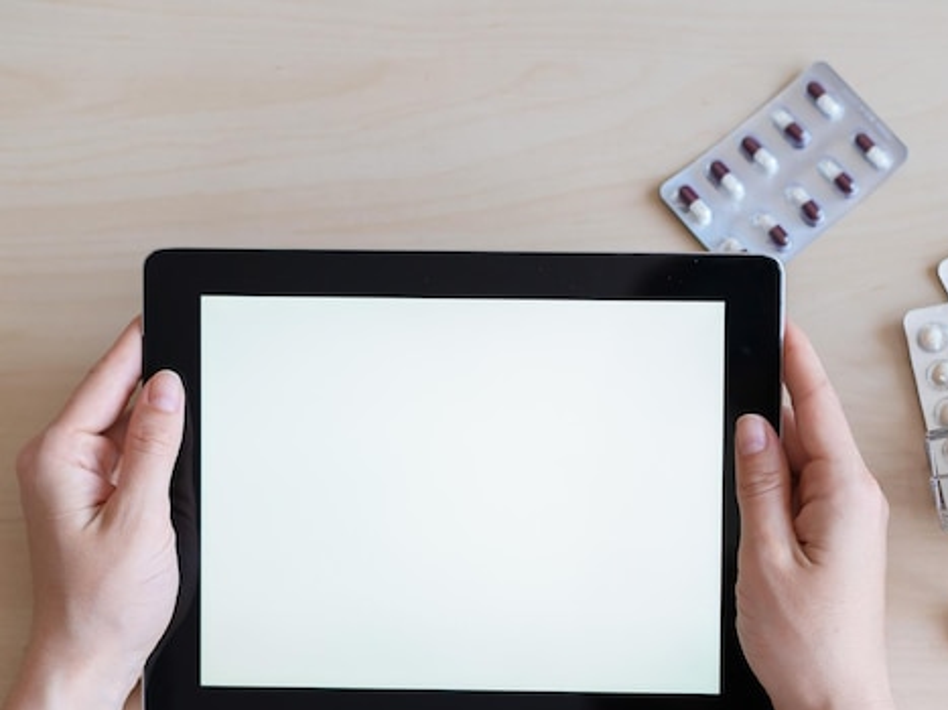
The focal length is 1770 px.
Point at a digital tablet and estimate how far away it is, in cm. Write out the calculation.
Location: (461, 493)
Endpoints: (175, 500), (729, 481)
Size in the image = √((729 - 175)² + (500 - 481)²) = 554 px
Actual size ≈ 21.2 cm
Depth = focal length · actual size / size in the image = 1770 · 21.2 / 554 = 67.7 cm
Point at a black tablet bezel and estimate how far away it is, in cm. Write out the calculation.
Location: (455, 280)
Endpoints: (181, 530), (778, 414)
Size in the image = √((778 - 181)² + (530 - 414)²) = 608 px
Actual size ≈ 23.0 cm
Depth = focal length · actual size / size in the image = 1770 · 23.0 / 608 = 67.0 cm
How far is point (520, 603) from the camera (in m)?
0.677
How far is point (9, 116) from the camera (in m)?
0.721
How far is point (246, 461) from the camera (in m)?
0.676
